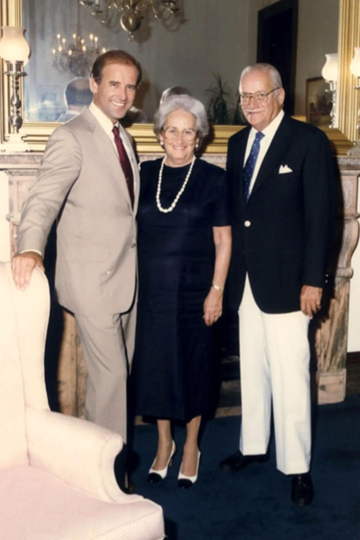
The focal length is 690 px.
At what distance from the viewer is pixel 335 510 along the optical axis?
276 cm

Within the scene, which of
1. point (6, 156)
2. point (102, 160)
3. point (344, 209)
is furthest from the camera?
point (344, 209)

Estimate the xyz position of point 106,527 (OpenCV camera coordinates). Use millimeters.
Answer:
(-183, 642, 1717)

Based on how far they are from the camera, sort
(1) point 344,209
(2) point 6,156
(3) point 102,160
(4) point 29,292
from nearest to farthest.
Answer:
(4) point 29,292 → (3) point 102,160 → (2) point 6,156 → (1) point 344,209

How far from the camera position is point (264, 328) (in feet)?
9.36

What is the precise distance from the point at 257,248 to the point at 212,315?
0.32 meters

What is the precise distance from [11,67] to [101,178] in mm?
1109

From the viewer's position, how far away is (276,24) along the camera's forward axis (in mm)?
3648

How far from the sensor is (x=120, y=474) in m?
2.82

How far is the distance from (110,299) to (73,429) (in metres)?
0.71

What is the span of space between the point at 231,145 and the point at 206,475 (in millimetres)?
1452

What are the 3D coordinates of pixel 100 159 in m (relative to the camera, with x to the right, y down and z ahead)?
(-0.29, -0.40, 2.50)

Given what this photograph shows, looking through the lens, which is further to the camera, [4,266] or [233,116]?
[233,116]

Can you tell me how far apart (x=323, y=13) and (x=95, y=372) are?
2466 millimetres

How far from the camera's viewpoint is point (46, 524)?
5.60ft

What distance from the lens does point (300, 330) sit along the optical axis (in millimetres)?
2781

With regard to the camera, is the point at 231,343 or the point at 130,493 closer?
the point at 130,493

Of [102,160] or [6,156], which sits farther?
[6,156]

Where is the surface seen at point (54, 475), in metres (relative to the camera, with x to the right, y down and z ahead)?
(-0.36, 0.59, 1.97)

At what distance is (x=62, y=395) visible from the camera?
357 cm

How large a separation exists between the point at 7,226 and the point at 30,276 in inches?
58.0

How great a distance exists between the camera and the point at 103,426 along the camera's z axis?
2.63m

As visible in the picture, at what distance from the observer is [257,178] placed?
2.74 m
